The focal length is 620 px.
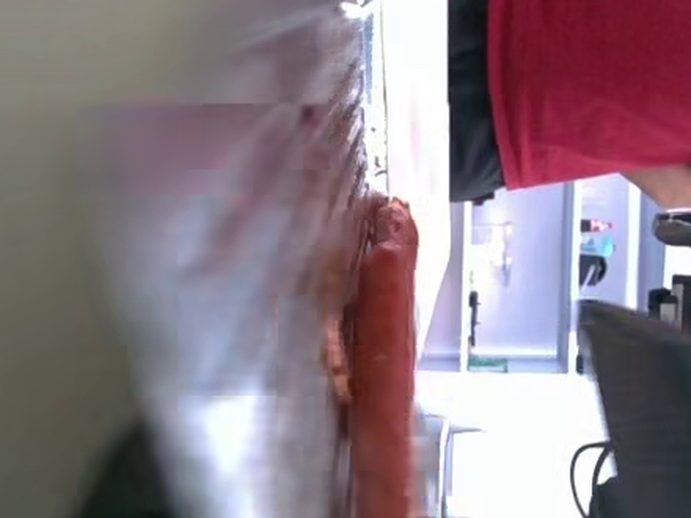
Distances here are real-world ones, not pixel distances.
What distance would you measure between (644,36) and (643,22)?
16 millimetres

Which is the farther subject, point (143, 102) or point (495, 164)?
point (495, 164)

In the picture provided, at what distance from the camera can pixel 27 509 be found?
6.8 centimetres

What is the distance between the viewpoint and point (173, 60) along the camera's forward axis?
93 millimetres

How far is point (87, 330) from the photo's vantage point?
76 mm

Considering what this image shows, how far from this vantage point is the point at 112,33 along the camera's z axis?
0.080m

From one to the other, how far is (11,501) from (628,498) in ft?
0.257

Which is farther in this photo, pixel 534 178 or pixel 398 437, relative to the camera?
pixel 534 178

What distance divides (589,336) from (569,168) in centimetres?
76.8

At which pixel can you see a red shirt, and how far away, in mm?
[660,36], 708 mm

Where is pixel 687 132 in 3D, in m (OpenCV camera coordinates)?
(0.427, -0.159, 0.753)

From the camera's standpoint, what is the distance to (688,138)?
0.758m

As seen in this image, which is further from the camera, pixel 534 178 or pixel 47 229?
pixel 534 178

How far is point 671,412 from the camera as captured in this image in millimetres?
74

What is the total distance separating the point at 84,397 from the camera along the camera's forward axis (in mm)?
74

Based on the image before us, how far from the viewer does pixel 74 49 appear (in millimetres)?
75

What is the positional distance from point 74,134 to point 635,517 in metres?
0.089

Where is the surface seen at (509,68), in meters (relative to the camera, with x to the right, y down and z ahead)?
(0.204, -0.238, 0.768)
